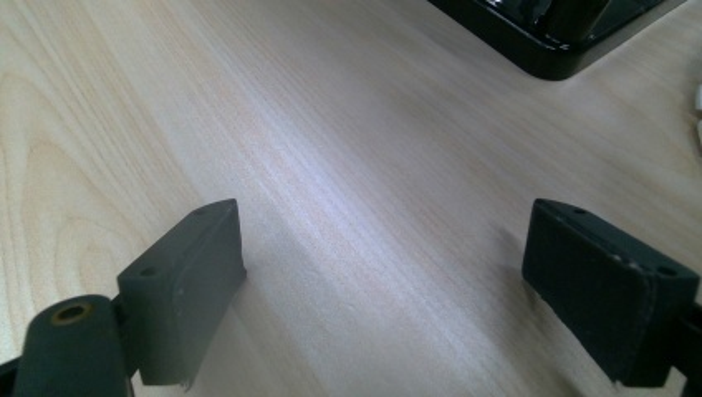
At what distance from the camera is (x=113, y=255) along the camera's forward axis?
0.105 metres

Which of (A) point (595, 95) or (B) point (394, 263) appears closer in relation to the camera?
(B) point (394, 263)

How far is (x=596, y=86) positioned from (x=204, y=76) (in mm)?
151

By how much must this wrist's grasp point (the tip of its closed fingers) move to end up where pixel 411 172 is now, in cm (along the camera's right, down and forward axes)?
(1.1, -1.5, 0.5)

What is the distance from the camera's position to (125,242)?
0.350 feet

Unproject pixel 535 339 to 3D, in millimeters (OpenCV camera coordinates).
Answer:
(48, 37, 93)

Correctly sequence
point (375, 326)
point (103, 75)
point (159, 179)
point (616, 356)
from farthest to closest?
1. point (103, 75)
2. point (159, 179)
3. point (375, 326)
4. point (616, 356)

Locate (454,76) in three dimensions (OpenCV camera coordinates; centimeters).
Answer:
(4.0, -4.7, 13.8)

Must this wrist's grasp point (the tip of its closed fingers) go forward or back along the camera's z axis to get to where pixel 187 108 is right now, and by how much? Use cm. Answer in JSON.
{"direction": "forward", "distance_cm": 2.0}

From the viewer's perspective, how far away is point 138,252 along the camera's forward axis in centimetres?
10.6

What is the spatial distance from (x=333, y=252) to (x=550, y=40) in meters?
0.108

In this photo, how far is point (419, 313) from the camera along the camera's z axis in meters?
0.096

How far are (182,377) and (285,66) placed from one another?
0.379 ft

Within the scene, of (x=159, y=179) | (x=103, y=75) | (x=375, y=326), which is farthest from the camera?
(x=103, y=75)

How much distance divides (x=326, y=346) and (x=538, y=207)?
0.203 ft

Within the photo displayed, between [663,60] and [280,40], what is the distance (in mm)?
153

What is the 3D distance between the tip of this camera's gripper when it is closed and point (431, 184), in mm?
20

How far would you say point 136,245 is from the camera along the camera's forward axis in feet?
0.348

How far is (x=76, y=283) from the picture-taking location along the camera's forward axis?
10.1 cm

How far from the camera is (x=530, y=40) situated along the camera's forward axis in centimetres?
13.1

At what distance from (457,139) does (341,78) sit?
0.164ft

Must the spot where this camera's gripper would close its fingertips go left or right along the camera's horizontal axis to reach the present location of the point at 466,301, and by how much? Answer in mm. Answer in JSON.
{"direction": "right", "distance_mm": 23}

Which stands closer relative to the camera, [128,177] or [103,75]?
[128,177]

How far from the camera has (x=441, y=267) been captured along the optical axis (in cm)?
10.2

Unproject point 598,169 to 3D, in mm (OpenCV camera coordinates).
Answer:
(81, -9, 117)

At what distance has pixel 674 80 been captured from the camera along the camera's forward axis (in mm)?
136

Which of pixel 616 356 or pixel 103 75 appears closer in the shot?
pixel 616 356
